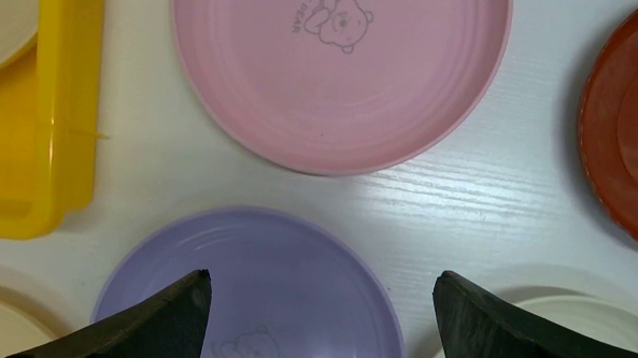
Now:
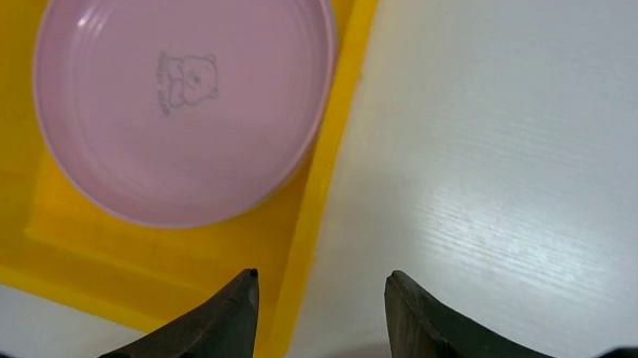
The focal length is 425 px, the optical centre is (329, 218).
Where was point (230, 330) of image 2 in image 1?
on the gripper
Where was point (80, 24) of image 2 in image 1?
out of view
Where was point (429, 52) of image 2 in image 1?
out of view
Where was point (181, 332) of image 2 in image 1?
on the gripper
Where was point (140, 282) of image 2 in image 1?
out of view
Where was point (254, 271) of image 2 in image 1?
on the gripper
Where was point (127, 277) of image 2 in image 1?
out of view
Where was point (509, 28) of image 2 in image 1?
out of view
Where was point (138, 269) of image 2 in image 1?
out of view
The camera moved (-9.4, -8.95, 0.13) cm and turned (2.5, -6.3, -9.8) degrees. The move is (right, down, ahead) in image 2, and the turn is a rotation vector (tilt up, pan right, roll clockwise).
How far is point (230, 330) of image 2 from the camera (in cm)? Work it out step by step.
Match in image 1: it moves with the camera, so can't triangulate
Estimated depth: about 10.3 cm
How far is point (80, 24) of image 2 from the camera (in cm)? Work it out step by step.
Match in image 1: out of view, so can't triangulate
Estimated depth: about 27.3 cm
